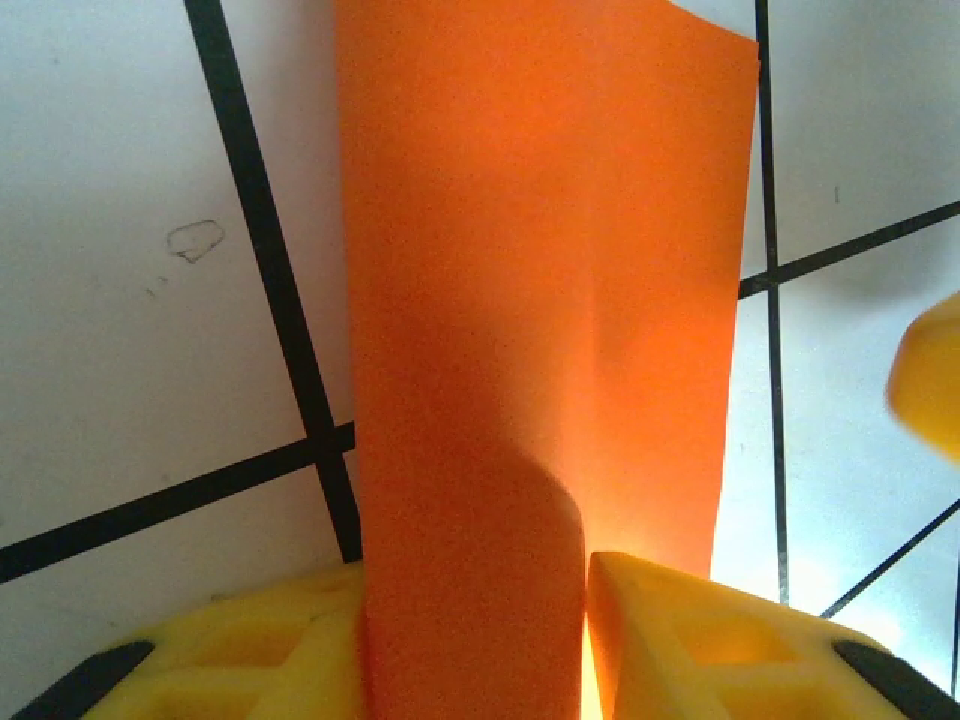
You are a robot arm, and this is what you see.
Which way should you move, and how far in each direction, so you point directly at the orange paper @ <548, 150>? Use centimetres.
Answer: 0.7 centimetres to the right, 6.3 centimetres up
